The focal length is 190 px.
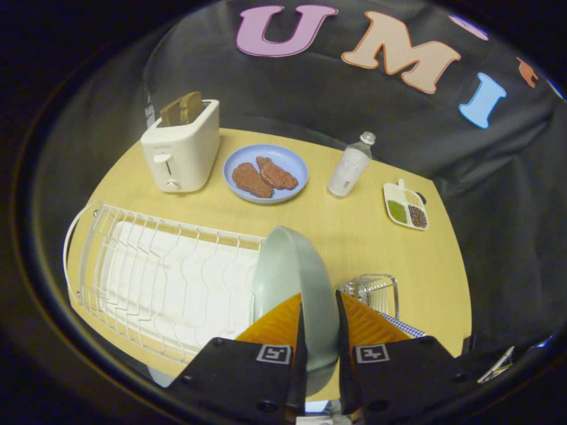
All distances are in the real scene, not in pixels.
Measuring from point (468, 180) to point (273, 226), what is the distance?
0.876 metres

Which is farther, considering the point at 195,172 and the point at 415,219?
the point at 415,219

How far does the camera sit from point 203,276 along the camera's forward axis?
0.301 metres

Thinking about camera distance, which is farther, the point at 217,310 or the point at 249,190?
the point at 249,190

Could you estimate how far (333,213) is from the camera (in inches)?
17.16

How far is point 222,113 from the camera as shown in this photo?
66.9 centimetres

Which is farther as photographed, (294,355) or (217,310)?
(217,310)

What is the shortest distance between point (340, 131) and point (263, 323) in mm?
734

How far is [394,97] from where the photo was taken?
1.508 ft

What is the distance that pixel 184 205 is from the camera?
0.397m

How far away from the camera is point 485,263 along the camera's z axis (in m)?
0.495

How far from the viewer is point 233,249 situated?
0.343 metres

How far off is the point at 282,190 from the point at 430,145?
1.991 feet

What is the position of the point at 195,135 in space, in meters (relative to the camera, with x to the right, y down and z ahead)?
(-0.174, -0.163, 0.309)

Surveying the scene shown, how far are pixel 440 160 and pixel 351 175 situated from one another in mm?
520

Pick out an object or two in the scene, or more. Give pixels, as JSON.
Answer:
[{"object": "basket", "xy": [372, 292]}, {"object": "plate", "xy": [290, 277]}, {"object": "rack", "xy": [149, 277]}]

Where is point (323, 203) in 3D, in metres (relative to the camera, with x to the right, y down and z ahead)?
(0.093, -0.023, 0.449)

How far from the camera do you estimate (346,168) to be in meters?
0.387
